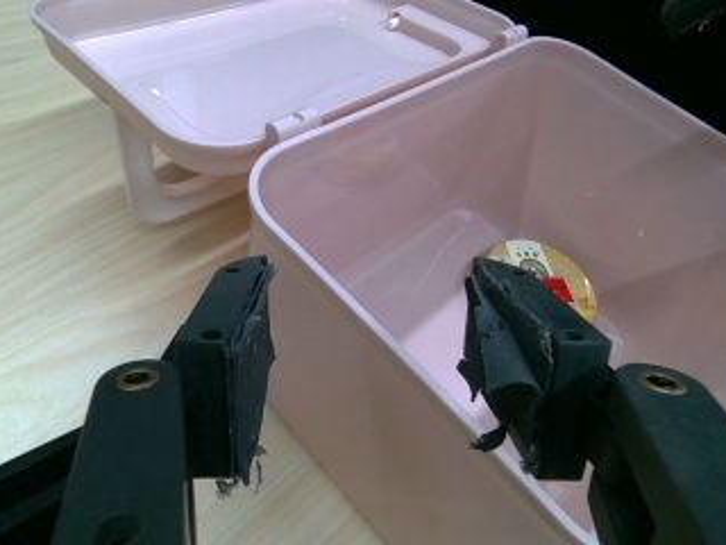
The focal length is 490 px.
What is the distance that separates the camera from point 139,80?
0.747ft

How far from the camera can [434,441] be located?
0.465 feet

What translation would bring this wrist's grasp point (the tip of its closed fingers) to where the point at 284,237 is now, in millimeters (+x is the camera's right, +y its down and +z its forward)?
(-25, -18, 30)

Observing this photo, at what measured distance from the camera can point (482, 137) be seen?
0.296 m

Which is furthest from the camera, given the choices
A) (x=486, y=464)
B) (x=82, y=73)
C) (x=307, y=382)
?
(x=82, y=73)

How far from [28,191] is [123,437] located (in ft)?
0.934

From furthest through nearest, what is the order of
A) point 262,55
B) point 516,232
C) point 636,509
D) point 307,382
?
1. point 516,232
2. point 262,55
3. point 307,382
4. point 636,509

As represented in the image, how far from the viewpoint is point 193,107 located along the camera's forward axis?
0.224 m

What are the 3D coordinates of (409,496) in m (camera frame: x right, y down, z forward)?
(0.016, 0.079, 0.174)

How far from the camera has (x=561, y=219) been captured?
1.044ft

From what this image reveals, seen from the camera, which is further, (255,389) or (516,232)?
(516,232)

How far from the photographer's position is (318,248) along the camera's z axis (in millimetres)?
248

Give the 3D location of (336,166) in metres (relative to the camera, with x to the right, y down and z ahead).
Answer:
(-0.011, -0.043, 0.202)

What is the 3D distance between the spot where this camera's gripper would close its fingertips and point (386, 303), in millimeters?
182

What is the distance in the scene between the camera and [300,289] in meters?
0.152

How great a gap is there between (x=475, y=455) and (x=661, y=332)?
0.226 m

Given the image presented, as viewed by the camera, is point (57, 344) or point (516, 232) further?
point (516, 232)

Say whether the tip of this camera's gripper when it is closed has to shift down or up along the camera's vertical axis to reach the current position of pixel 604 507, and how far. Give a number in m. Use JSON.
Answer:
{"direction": "down", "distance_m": 0.026}

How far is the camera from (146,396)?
0.216 ft

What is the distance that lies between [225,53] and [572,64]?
0.186m

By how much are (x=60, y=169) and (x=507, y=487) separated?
303mm

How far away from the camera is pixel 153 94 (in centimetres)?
21.9

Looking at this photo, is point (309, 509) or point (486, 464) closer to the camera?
point (486, 464)

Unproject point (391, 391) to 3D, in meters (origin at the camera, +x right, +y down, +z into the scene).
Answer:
(0.008, 0.035, 0.145)

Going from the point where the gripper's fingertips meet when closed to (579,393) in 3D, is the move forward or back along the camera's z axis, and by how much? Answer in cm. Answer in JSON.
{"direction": "back", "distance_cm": 3.5}

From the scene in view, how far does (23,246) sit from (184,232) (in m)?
0.086

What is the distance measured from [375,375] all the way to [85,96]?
12.42 inches
